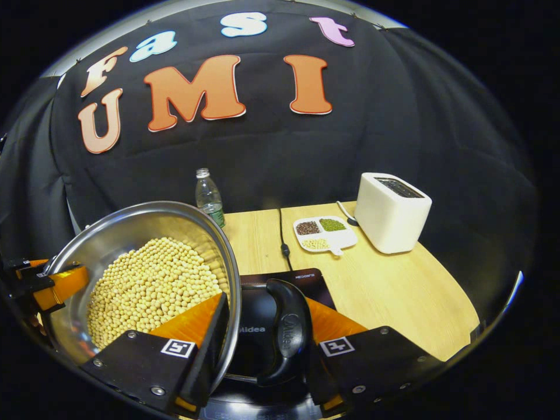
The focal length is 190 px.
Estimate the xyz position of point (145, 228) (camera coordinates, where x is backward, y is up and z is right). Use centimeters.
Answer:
(-19.7, -2.7, -17.5)

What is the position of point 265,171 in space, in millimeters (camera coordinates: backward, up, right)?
(-656, 156, -51)

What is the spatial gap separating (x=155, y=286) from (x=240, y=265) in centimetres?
23.1

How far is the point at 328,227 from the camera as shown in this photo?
491 mm

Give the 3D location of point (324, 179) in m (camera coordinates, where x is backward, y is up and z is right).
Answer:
(-0.694, 0.133, 0.173)

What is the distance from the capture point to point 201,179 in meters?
0.393

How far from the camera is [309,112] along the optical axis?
0.557 meters

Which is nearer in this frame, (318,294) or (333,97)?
(318,294)

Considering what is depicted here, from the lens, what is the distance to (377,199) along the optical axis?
390mm

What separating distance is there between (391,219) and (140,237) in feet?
1.476

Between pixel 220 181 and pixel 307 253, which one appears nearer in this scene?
pixel 307 253

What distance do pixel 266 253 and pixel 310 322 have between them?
1.102 ft

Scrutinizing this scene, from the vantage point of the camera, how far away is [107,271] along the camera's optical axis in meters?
0.158

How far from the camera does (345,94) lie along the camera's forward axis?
0.517 m

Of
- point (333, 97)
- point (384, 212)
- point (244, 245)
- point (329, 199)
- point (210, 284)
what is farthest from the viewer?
point (329, 199)

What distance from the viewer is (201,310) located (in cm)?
9.7

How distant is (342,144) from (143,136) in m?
0.730

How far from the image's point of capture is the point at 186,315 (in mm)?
88

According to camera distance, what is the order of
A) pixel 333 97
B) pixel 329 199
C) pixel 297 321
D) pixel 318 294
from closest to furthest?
pixel 297 321 < pixel 318 294 < pixel 333 97 < pixel 329 199

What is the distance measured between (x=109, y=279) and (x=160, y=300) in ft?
0.340

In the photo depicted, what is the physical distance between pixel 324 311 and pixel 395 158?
31.72 inches

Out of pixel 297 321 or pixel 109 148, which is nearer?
pixel 297 321

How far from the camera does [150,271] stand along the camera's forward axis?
17.0 centimetres
